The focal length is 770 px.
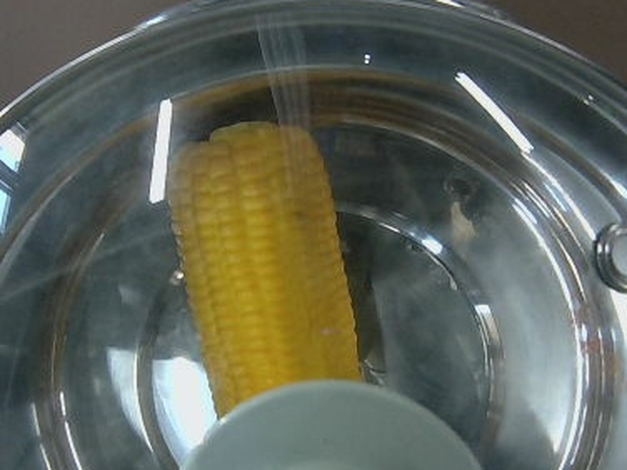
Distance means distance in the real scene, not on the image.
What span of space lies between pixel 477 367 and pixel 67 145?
0.17 m

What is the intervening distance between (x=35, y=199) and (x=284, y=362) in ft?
0.28

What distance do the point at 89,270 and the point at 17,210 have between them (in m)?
0.04

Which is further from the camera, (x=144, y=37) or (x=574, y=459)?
(x=574, y=459)

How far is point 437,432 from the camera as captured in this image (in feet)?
0.52

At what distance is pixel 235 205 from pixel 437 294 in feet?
0.31

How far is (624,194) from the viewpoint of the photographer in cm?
20.1

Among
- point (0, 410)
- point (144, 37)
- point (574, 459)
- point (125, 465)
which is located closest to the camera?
point (144, 37)

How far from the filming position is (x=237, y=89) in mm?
209

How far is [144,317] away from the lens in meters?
0.27

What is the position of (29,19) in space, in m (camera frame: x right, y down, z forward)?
(-0.116, -0.088, 0.311)

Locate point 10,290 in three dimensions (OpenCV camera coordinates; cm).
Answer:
(-8.5, 1.6, 21.3)

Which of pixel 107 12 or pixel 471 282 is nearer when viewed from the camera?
pixel 471 282

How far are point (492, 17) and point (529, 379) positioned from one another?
134 millimetres

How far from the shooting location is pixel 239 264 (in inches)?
8.93

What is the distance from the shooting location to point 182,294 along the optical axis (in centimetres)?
27.3

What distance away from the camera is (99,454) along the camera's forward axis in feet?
0.86

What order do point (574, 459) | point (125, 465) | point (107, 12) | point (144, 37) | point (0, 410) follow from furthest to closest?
1. point (107, 12)
2. point (125, 465)
3. point (574, 459)
4. point (0, 410)
5. point (144, 37)

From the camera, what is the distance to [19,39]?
31.2 cm

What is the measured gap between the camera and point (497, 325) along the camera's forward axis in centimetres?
27.7

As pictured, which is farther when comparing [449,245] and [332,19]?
[449,245]

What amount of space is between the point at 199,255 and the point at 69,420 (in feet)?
0.25

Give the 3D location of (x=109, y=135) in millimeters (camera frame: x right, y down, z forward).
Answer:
(-55, -27, 207)
